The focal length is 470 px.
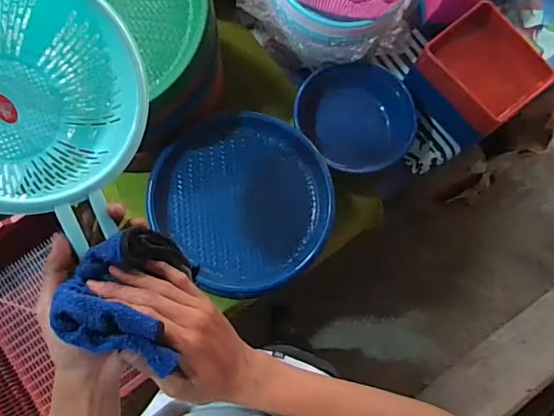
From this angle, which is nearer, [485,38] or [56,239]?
[56,239]

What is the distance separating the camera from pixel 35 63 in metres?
0.489

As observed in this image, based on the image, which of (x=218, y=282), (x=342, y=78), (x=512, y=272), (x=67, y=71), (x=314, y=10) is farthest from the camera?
(x=512, y=272)

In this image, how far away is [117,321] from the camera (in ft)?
1.204

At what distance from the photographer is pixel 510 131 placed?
1.313m

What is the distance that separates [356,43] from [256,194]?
38.1 centimetres

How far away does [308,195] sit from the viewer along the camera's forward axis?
0.941m

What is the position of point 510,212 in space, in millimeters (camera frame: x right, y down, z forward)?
(826, 16, 1724)

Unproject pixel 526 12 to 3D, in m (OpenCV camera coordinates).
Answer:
(0.624, -0.491, 1.224)

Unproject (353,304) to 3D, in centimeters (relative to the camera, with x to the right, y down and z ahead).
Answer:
(25.7, 32.8, 161.8)

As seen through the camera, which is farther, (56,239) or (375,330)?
(375,330)

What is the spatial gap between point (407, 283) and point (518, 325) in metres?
0.410

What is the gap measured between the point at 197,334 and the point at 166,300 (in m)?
0.042

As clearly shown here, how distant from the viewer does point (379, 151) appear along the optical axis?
1.141 meters

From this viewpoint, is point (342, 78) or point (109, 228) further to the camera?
point (342, 78)

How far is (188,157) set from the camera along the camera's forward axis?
928 millimetres

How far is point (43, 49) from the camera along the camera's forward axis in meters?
0.487

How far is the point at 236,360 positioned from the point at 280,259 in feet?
1.519

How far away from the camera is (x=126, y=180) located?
1042 millimetres

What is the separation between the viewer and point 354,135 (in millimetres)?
1131

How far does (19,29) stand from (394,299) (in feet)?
4.799

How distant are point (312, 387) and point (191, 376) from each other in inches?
5.57

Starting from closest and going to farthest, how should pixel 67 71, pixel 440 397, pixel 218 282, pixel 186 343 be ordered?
pixel 186 343
pixel 67 71
pixel 218 282
pixel 440 397
